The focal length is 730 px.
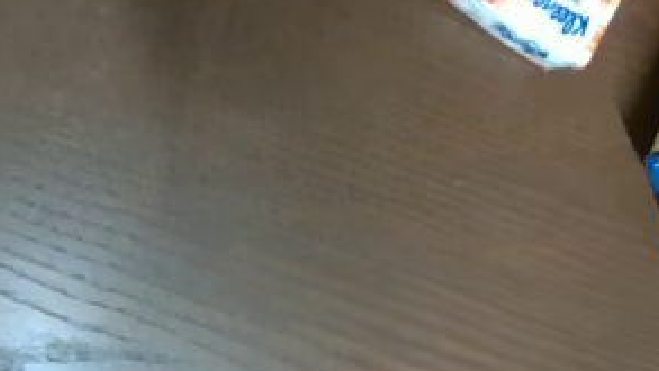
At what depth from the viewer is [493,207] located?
30.2cm

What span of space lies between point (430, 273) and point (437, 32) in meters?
0.09

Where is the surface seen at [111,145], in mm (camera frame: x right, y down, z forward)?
(-80, -15, 262)

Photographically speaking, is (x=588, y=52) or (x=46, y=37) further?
(x=588, y=52)

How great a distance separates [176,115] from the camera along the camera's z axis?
267 millimetres

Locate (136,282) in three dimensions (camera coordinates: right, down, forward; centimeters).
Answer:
(-7.3, 3.7, 26.9)

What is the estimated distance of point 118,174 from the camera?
26.3 centimetres

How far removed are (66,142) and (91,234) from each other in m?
0.04

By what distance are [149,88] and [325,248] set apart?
90mm

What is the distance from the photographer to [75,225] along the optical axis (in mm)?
261

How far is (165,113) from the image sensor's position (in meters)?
0.27

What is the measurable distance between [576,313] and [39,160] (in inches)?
8.91

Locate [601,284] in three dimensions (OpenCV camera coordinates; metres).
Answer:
(0.113, 0.042, 0.319)

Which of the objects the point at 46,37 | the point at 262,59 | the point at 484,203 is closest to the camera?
the point at 46,37

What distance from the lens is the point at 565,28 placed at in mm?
266

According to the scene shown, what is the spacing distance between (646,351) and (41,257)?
0.26 metres

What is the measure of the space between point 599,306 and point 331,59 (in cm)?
15.5

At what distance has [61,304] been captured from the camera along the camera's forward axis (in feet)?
0.86

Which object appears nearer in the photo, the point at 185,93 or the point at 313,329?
the point at 185,93

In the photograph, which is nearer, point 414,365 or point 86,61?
point 86,61

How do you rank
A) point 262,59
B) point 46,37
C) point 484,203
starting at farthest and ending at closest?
point 484,203, point 262,59, point 46,37

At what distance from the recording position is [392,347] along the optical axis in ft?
0.98

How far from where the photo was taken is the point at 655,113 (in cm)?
31.5
